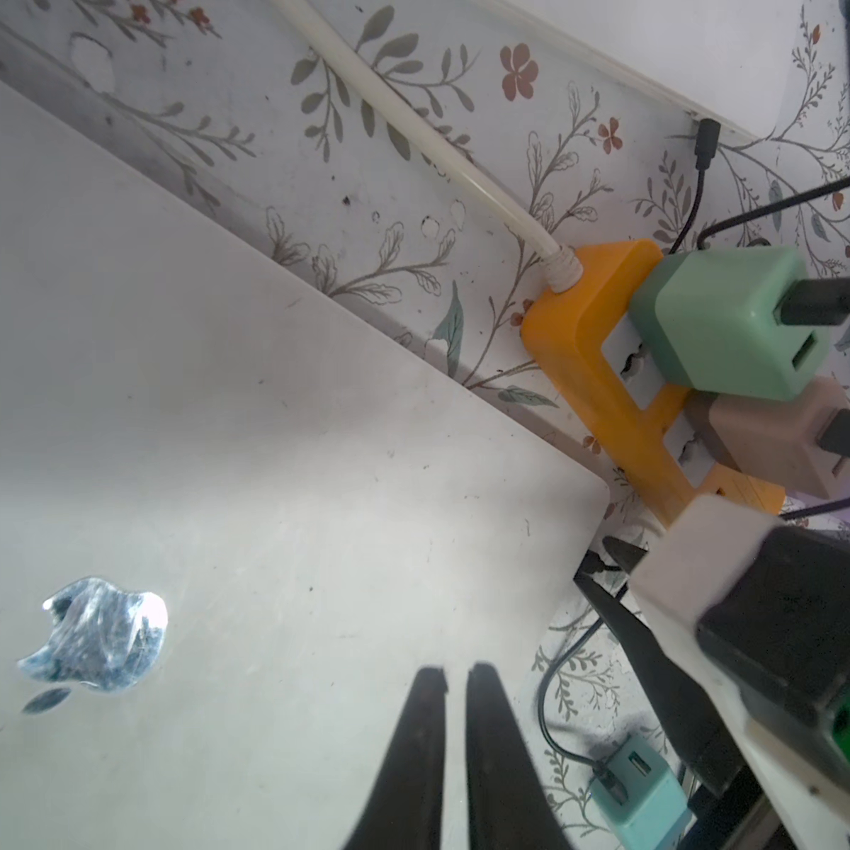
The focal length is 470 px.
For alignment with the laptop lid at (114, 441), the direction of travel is left.
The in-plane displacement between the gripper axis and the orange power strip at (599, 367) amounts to 5 cm to the right and 3 cm up.
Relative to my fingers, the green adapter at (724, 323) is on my right.
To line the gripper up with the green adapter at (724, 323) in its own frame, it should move 7 cm to the right and 5 cm up.
